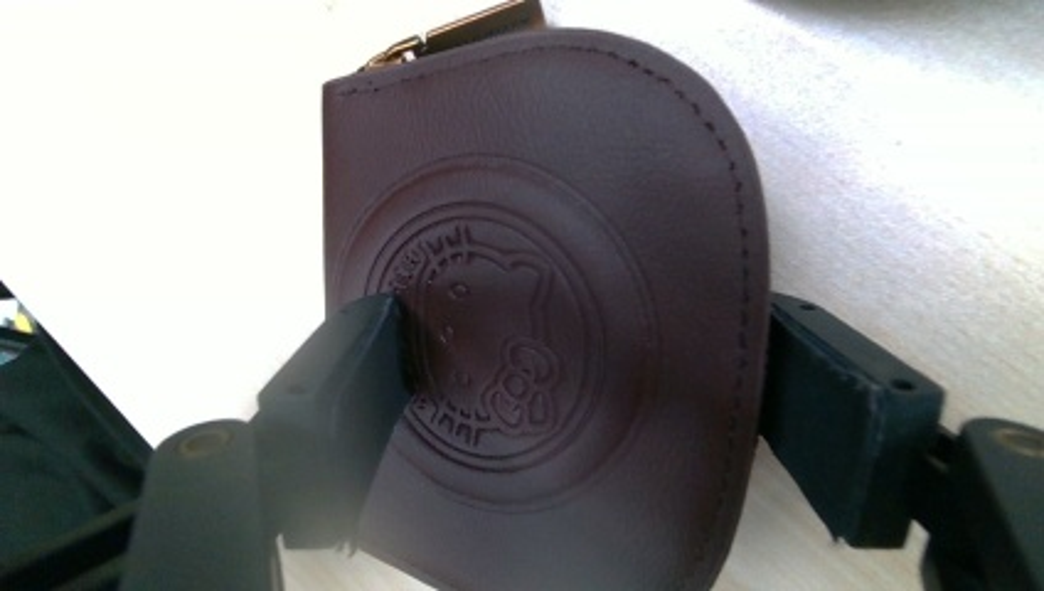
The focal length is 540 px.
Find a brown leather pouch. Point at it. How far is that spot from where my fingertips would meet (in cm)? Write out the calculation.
Where the fingertips would meet: at (563, 326), depth ≈ 11.2 cm
Brown leather pouch: at (545, 190), depth ≈ 8.7 cm
Forward = object depth − fingertip depth = 8.7 − 11.2 = -2.5 cm
Right of the fingertips ≈ -0.5 cm
Down from the fingertips ≈ -2.4 cm
Total distance = √(forward² + right² + down²) = √((-2.5)² + (-0.5)² + (-2.4)²) = 3.5 cm
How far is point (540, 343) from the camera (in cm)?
9.2
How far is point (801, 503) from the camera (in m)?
0.107
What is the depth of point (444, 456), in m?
0.102
